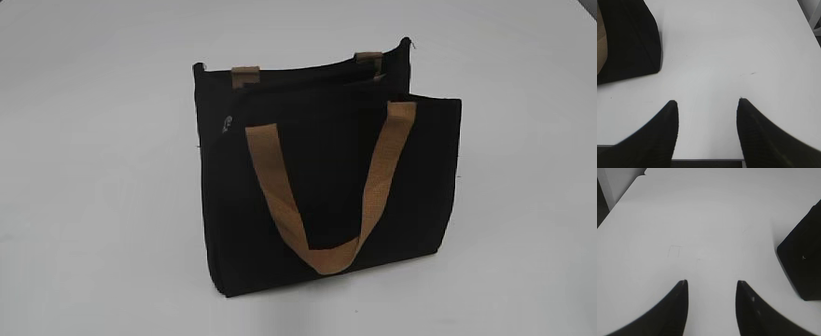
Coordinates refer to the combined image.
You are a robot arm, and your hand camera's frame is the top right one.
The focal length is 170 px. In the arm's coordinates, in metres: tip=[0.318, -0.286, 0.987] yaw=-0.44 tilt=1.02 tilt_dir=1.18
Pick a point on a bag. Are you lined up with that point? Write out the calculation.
Bag: at (628, 41)
Going straight down, the gripper lands at: (715, 160)
Offset right in the image: about -0.150 m
Offset up in the image: about 0.187 m
Image right, in the arm's axes = (cos(yaw), sin(yaw)) = (cos(-0.44), sin(-0.44)) = (0.905, -0.426)
Image up, in the arm's axes = (-sin(yaw), cos(yaw)) = (0.426, 0.905)
Move = offset right * image right + offset up * image up = -0.150 * (0.905, -0.426) + 0.187 * (0.426, 0.905) = (-0.056, 0.233) m
Goal = tip + move = (0.318, -0.286) + (-0.056, 0.233) = (0.262, -0.053) m
Distance to move = sqrt((-0.056)^2 + 0.233^2) = 0.240 m
Lined up (within 0.02 m)? 0.240 >= 0.02, so no
